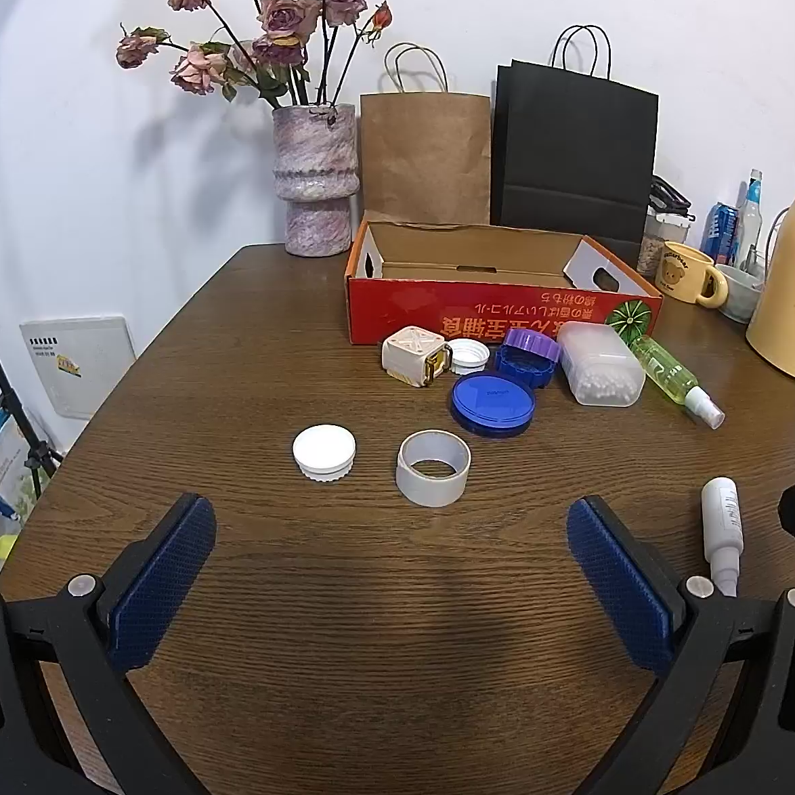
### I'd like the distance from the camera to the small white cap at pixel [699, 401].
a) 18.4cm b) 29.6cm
b

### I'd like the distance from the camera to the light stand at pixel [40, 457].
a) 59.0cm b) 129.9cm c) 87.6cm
a

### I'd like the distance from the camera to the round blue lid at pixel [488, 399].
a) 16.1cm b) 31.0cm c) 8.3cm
b

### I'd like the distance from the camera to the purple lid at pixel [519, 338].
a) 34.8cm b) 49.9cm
a

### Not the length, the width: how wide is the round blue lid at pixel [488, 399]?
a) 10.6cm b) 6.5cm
b

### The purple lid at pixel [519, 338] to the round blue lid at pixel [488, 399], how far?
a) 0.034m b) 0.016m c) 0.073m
c

